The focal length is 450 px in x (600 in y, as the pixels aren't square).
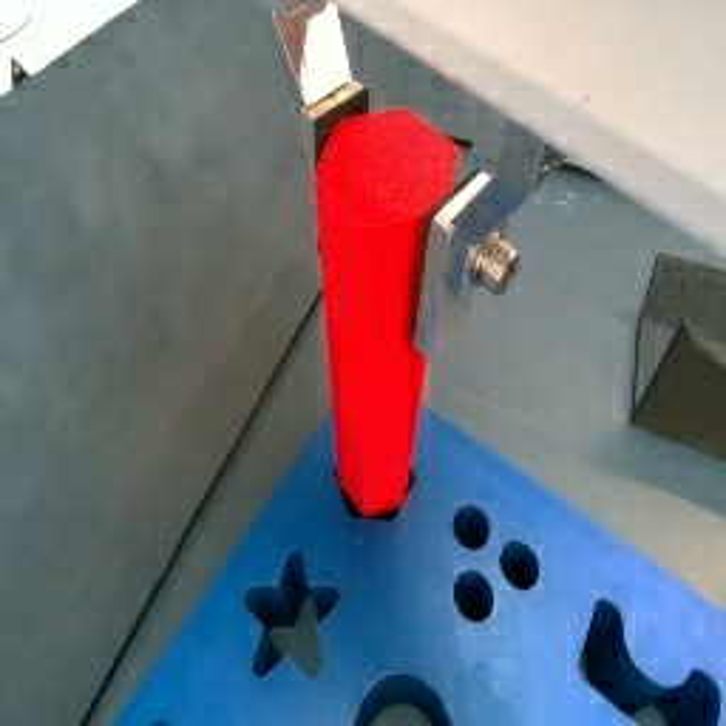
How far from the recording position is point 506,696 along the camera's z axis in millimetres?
189

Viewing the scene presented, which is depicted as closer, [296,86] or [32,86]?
[296,86]

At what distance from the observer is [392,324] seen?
135mm

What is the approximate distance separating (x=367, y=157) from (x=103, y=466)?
0.723ft

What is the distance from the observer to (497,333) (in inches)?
14.10

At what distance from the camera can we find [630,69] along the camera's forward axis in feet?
0.21

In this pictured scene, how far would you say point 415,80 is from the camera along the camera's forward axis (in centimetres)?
50.5

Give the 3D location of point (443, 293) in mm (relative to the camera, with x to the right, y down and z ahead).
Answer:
(24, -14, 118)

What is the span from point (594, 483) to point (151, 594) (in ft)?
0.93

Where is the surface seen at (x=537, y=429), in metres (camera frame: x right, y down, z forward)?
(0.129, 0.034, 0.312)

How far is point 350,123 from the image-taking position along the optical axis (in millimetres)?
130

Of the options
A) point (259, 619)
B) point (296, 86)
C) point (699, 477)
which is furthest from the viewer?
point (699, 477)

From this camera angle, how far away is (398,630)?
205mm

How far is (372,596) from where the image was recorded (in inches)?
8.41

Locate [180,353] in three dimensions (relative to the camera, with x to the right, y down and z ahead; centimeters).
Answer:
(-11.7, -0.7, 29.8)

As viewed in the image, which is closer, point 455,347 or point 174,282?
point 174,282

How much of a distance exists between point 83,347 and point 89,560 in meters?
0.09

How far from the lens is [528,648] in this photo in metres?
0.20

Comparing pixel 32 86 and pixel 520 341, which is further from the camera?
pixel 520 341

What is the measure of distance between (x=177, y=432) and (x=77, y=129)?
0.511ft

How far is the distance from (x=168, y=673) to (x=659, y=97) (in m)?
0.23

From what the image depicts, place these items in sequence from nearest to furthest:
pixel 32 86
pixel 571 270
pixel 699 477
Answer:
pixel 32 86, pixel 699 477, pixel 571 270

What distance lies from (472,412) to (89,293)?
25.9 centimetres
